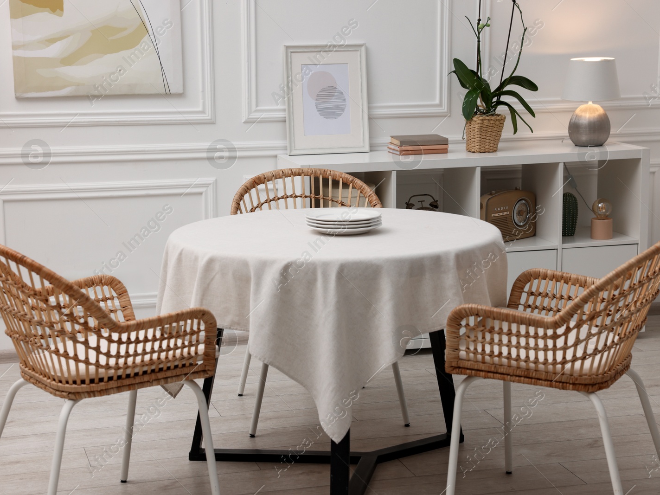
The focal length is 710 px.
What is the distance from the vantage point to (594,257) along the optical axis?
347cm

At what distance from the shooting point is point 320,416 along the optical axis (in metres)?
1.69

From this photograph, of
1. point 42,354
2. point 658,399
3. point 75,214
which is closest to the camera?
point 42,354

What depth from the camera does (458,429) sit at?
67.2 inches

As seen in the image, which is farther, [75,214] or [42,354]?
[75,214]

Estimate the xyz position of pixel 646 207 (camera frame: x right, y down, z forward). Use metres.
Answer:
(1.54, -0.20, 3.48)

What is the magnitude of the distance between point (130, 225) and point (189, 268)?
5.24 ft

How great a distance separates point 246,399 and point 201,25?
1.72m

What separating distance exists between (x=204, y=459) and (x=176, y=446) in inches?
6.2

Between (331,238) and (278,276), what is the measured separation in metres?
0.29

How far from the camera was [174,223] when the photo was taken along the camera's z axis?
3371 mm

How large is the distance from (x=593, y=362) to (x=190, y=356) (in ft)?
3.12

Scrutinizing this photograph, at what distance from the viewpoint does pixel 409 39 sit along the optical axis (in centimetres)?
351

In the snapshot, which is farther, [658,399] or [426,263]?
[658,399]

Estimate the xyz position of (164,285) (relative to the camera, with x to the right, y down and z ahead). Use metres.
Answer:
(-0.46, 0.10, 1.93)

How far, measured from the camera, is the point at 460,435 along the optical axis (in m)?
2.44

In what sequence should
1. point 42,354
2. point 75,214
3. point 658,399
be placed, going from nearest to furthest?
point 42,354 < point 658,399 < point 75,214

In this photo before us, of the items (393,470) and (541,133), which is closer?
(393,470)

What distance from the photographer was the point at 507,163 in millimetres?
3252

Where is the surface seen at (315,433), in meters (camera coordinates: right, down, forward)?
(-0.05, 0.65, 2.48)

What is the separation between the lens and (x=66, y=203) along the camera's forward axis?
3242 millimetres

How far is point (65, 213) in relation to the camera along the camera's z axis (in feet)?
10.6

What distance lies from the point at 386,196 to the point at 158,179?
108 cm
